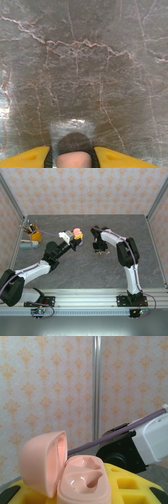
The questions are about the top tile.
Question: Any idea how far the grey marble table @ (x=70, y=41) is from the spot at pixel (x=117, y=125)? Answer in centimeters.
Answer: Estimated: 4.3 cm.

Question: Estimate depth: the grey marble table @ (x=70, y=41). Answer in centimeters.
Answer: Close to 7.0 cm.

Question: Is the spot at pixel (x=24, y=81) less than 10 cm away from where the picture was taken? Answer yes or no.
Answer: yes

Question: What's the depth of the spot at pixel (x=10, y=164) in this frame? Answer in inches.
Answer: Close to 2.7 in.

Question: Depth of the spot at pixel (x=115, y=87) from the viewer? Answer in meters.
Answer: I'd estimate 0.079 m.

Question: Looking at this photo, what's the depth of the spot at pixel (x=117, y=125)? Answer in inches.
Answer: Roughly 3.4 in from the viewpoint.

